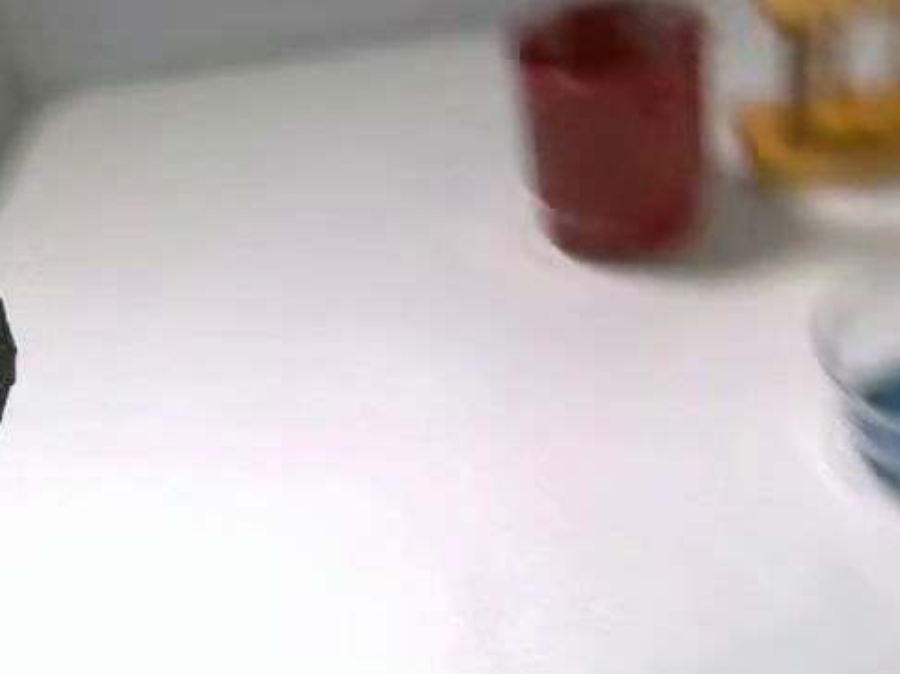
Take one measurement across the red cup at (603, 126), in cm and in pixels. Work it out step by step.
Real size ≈ 6.8 cm
Opposite edges: (528, 126), (701, 126)
Size in pixels = 701 − 528 = 173 px
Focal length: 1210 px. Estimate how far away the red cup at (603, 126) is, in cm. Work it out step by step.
Distance from the camera = focal length × real size ÷ size in pixels = 1210 × 6.8 ÷ 173 = 47.6 cm
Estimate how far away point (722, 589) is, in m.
0.364
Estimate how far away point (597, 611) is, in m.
0.367
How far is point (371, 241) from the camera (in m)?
0.541
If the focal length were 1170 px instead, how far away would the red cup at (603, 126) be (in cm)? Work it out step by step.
Distance from the camera = focal length × real size ÷ size in pixels = 1170 × 6.8 ÷ 173 = 46.0 cm
